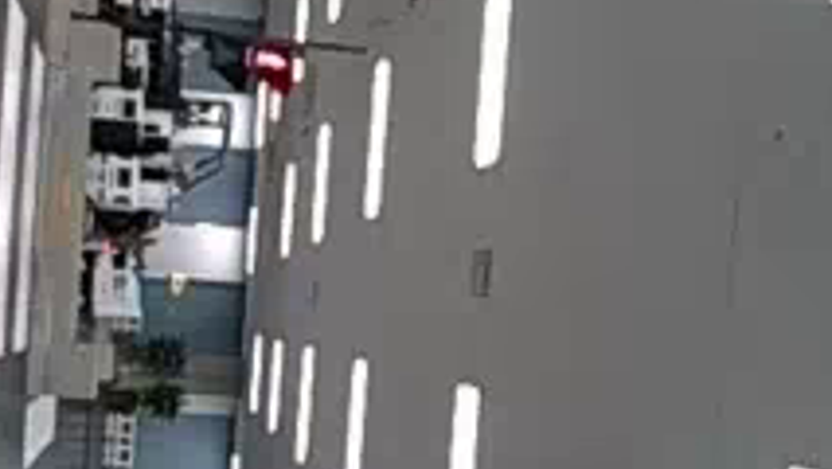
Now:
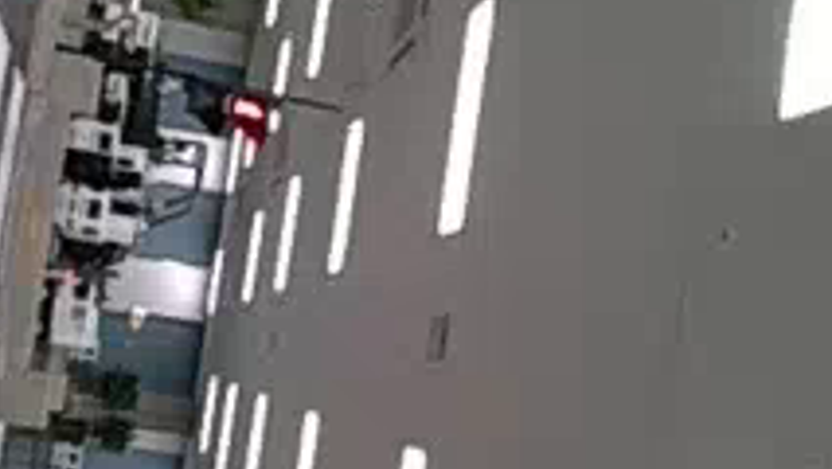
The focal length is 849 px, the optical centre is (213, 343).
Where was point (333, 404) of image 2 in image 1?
[382, 348]
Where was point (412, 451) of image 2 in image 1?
[465, 390]
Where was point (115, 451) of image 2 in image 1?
[167, 417]
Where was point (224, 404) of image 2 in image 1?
[271, 361]
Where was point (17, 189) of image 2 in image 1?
[47, 162]
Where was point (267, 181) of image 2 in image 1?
[296, 132]
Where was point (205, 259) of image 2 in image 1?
[240, 219]
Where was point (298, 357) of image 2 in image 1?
[342, 305]
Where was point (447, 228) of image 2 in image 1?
[483, 160]
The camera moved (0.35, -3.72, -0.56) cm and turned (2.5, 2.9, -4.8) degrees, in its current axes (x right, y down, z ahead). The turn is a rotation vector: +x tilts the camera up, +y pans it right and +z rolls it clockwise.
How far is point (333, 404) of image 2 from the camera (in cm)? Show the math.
Match in image 1: (382, 348)
Lens distortion: small
Corrected for the turn = (382, 348) rotated by (-2.5, -2.9, 4.8) degrees = (335, 397)
Shift in y = 397 − 404 = -7 px, too small to triangulate
Depth ≈ 602.5 cm
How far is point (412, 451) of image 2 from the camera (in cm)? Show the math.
Match in image 1: (465, 390)
Lens distortion: small
Corrected for the turn = (465, 390) rotated by (-2.5, -2.9, 4.8) degrees = (414, 445)
Shift in y = 445 − 451 = -6 px, too small to triangulate
Depth ≈ 450.7 cm
